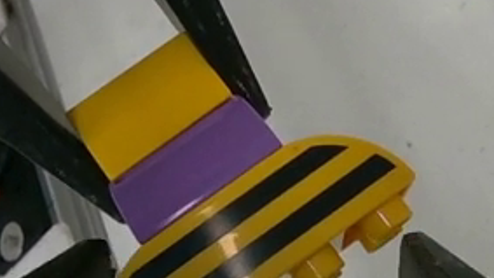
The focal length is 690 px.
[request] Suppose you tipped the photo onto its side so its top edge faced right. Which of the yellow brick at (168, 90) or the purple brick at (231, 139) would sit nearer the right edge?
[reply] the yellow brick
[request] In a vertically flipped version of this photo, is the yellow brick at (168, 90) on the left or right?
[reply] left
